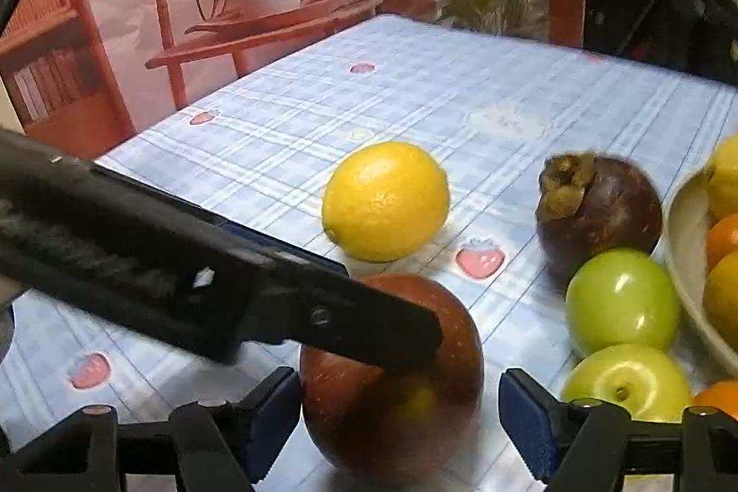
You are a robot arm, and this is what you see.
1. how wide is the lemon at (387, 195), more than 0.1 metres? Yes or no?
no
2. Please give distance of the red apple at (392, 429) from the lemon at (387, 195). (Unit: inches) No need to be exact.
5 inches
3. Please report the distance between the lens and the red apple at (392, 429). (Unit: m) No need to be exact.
0.13 metres
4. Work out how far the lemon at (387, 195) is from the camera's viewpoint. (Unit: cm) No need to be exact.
22 centimetres
